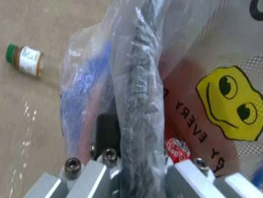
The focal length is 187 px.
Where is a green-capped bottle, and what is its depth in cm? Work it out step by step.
Pixel: (24, 58)
Edge pixels: (6, 53), (42, 65)
Apparent size = √((42 − 6)² + (65 − 53)²) = 38 px
True size ≈ 9.8 cm
Distance = focal length × true size ÷ apparent size = 187 × 9.8 ÷ 38 = 48.2 cm
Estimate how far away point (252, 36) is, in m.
0.15
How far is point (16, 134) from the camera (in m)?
0.46
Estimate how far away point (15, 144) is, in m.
0.45
